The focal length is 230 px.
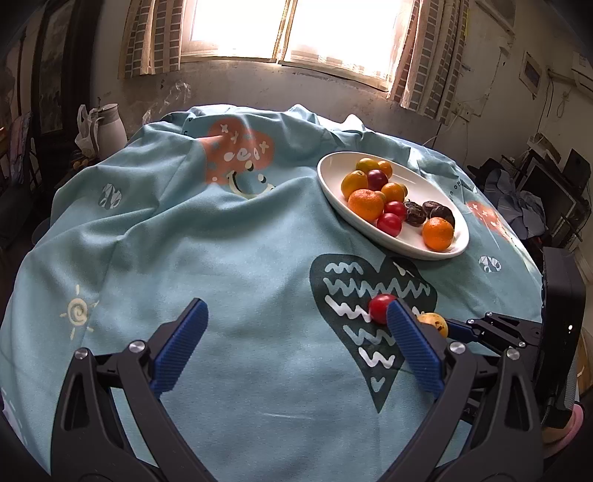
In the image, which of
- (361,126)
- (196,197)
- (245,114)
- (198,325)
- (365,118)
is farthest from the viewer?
(365,118)

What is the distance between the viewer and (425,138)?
104.3 centimetres

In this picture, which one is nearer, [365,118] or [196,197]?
[196,197]

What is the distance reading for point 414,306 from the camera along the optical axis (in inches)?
7.97

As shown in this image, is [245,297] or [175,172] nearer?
[245,297]

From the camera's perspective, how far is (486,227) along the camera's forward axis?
13.72 inches

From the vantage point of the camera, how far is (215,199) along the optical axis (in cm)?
22.9

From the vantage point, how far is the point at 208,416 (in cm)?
10.7

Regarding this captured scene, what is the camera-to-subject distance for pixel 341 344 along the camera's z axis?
0.553ft

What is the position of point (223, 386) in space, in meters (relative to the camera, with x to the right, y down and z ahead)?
(-0.050, 0.105, 0.126)

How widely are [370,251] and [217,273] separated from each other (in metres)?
0.15

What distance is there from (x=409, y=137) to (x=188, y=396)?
4.378 feet

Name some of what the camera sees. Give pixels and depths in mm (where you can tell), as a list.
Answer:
- bright window (296, 29)
- blue cloth (222, 259): 200 mm

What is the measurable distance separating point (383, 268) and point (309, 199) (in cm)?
13.0

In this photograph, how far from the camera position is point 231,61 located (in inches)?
31.14

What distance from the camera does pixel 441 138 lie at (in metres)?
1.01

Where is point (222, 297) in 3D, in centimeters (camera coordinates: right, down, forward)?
(-6.0, 5.0, 17.4)

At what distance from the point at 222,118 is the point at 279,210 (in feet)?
0.60
